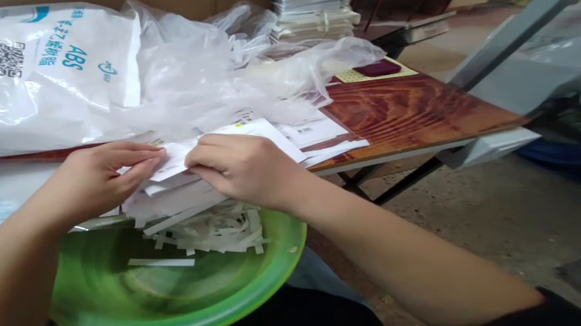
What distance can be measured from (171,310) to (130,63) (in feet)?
1.564

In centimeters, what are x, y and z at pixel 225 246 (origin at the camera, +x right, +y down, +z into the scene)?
(-10.4, 17.7, 38.2)

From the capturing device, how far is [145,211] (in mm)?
249

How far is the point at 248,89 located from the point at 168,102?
0.405 feet

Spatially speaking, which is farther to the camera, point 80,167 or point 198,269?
point 198,269

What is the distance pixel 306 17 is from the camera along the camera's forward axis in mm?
567

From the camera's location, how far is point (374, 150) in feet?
1.282

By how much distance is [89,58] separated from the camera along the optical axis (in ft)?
0.878

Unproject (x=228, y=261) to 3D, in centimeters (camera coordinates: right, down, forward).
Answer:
(-9.6, 20.1, 36.8)

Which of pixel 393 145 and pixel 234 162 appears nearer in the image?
pixel 234 162

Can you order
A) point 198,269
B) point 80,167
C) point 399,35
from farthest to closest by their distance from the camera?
point 399,35 > point 198,269 > point 80,167

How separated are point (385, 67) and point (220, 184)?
53.4 cm

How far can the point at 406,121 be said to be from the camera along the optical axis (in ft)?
1.477

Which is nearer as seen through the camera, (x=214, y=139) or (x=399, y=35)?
(x=214, y=139)

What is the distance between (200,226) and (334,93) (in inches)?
16.05

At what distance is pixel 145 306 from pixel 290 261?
0.718ft

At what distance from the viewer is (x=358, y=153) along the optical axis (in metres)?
0.381

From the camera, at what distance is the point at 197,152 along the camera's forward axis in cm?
18.9

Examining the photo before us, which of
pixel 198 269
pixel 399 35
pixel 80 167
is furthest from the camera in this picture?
pixel 399 35

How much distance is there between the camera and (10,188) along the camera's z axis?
227 millimetres

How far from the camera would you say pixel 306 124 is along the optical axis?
0.407m

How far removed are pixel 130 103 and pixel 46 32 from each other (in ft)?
0.629

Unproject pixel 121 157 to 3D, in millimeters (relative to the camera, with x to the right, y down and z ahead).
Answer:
(-155, -6, 191)
